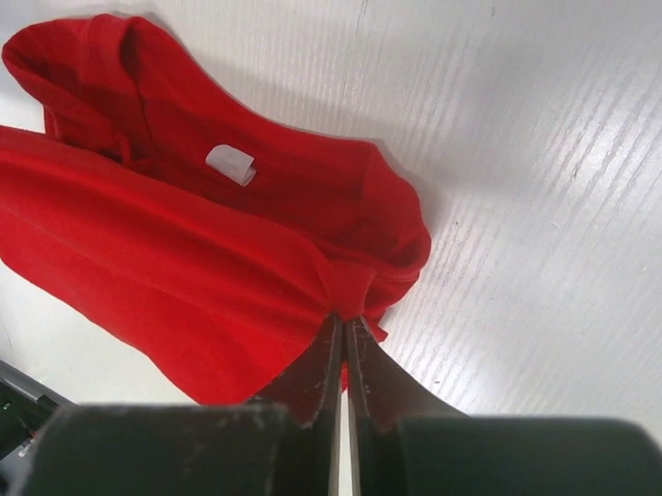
The vertical direction in the picture that takes the red cloth seen at (214, 274) to the small white label seen at (226, 159) is up.
To sit at the horizontal centre of the frame, the small white label seen at (226, 159) should move right.
With the camera unmoved, the horizontal direction the red cloth seen at (214, 274) must move in to be centred is right.
